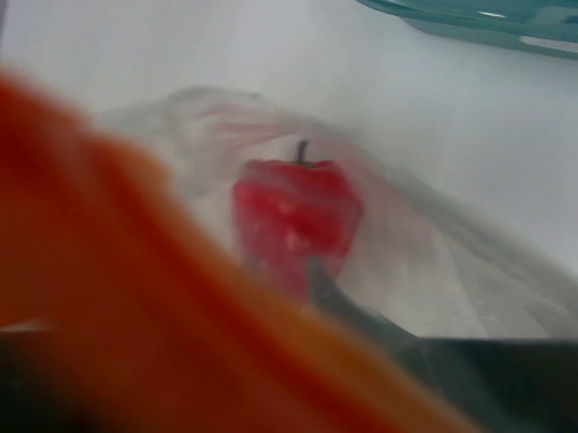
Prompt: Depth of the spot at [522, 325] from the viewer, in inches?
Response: about 8.0 inches

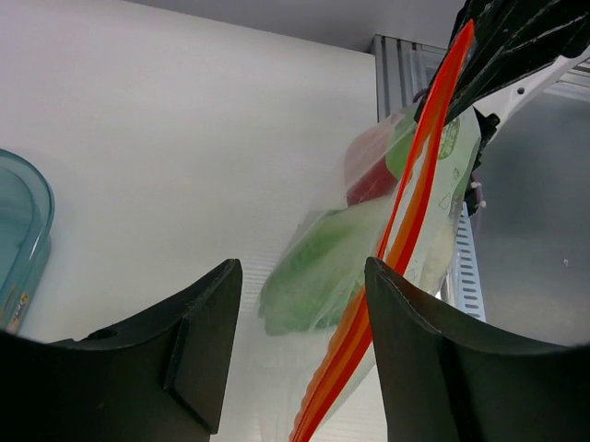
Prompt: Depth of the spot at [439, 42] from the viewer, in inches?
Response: about 25.7 inches

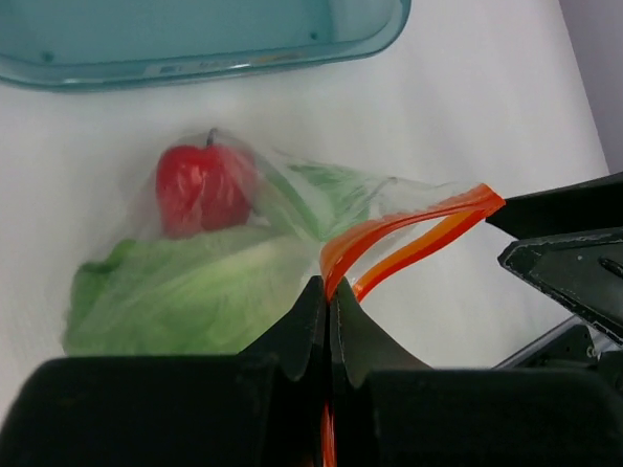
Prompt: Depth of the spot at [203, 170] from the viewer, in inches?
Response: about 12.3 inches

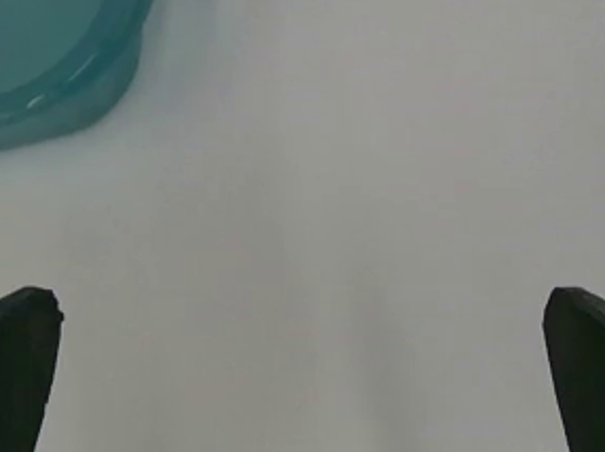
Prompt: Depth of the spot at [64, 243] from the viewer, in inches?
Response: about 17.7 inches

